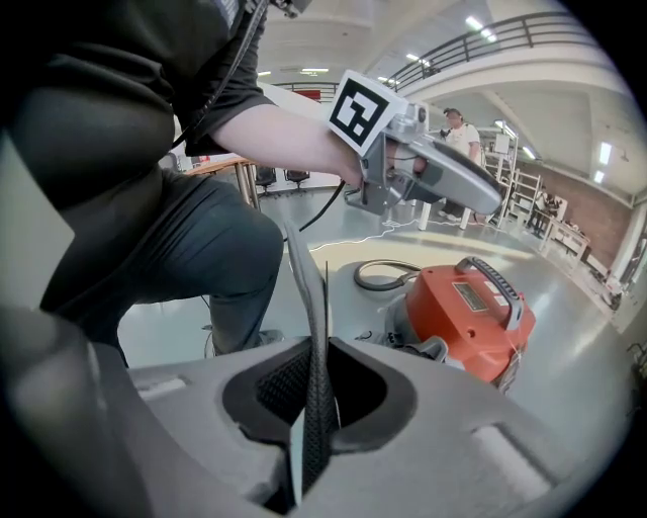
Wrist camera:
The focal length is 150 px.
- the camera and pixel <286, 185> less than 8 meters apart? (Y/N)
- Y
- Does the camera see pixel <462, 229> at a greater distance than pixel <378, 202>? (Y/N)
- Y
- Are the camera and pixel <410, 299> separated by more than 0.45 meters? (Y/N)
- N
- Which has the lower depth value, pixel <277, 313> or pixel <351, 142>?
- Pixel <351, 142>
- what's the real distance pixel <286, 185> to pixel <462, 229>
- 3.534 meters
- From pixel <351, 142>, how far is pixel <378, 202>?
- 0.092 meters
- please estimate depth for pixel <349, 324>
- 0.591 meters
